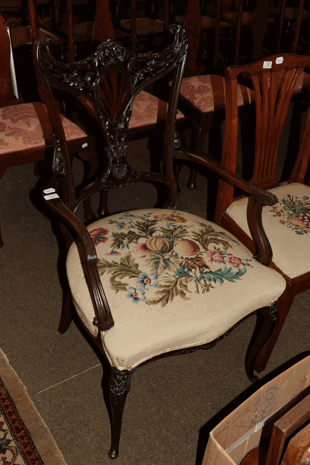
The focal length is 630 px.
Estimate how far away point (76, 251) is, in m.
1.752
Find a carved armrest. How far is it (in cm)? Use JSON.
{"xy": [90, 260], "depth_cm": 152.6}
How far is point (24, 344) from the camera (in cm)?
203.3
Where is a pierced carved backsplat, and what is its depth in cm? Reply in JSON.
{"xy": [111, 92], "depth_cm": 184.5}
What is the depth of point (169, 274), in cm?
165.8
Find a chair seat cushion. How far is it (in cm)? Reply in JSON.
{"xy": [169, 283], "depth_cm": 163.7}
